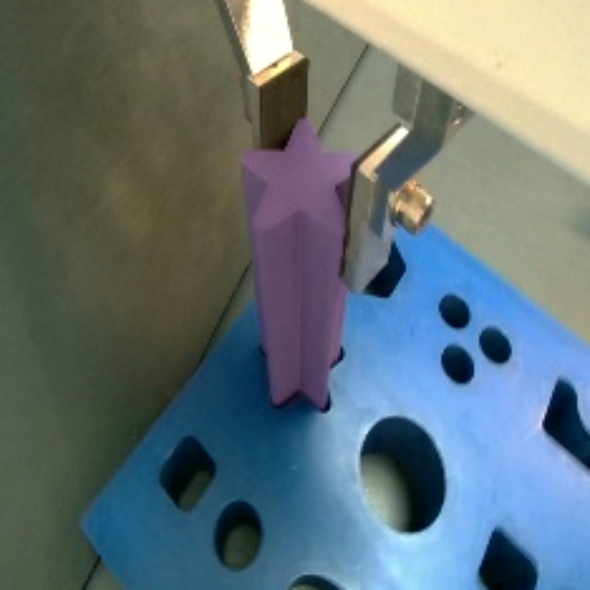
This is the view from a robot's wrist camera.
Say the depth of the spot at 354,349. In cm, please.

21.9 cm

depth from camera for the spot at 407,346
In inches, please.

8.8 in

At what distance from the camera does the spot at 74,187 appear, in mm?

205 mm

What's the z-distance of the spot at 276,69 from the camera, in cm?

13.0 cm

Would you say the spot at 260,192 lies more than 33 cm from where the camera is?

Nope

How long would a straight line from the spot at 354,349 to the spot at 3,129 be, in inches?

7.5 in

